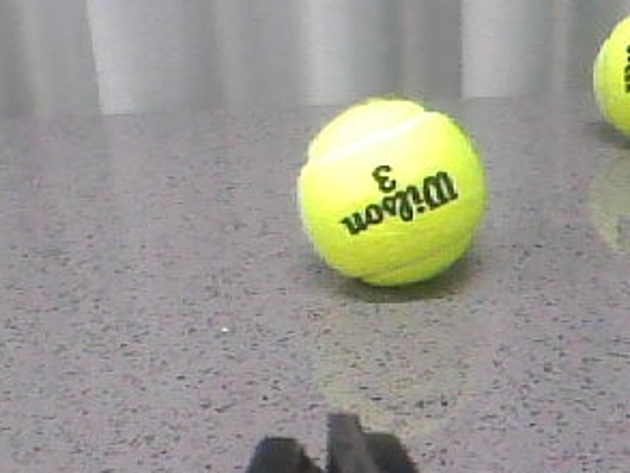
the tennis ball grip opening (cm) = 6.7
